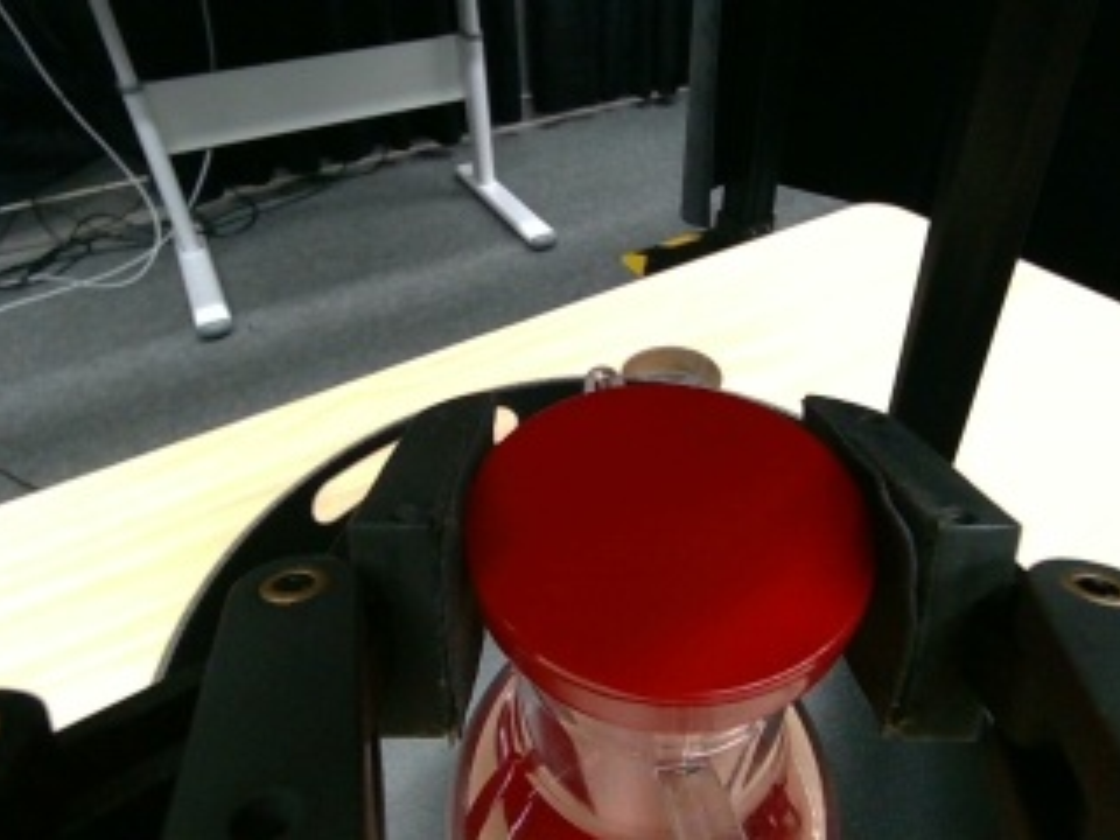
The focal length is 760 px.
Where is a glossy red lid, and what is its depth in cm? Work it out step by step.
Pixel: (670, 544)
Edges: (470, 558), (869, 558)
Apparent size = 869 - 470 = 399 px
Actual size ≈ 4.1 cm
Depth = focal length * actual size / apparent size = 760 * 4.1 / 399 = 7.8 cm
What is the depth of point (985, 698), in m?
0.075
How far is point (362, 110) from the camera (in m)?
1.731
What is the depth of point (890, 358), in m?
0.388
